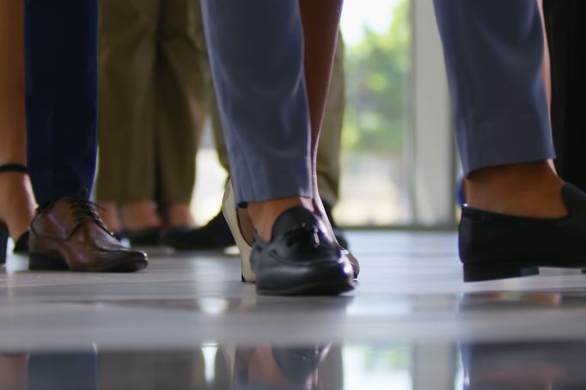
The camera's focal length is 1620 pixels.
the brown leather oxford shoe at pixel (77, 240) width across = 0.11 meters
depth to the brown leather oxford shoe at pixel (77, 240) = 2.53 meters
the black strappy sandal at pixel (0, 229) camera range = 2.87 meters
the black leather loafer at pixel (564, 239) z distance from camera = 1.90 meters
